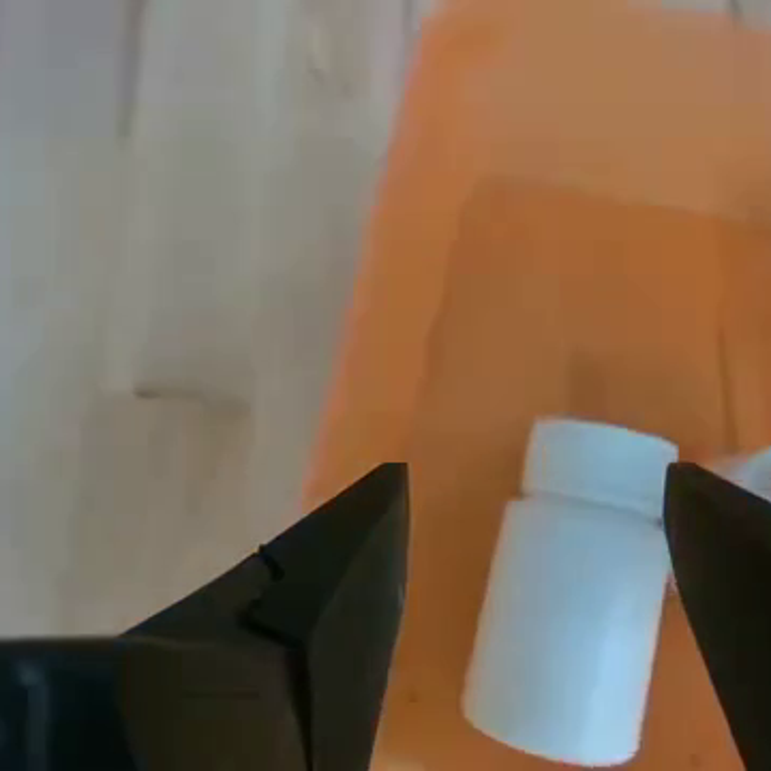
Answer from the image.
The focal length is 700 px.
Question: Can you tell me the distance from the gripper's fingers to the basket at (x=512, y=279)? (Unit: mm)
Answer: From the fingertips, the distance to the basket at (x=512, y=279) comes to 108 millimeters.

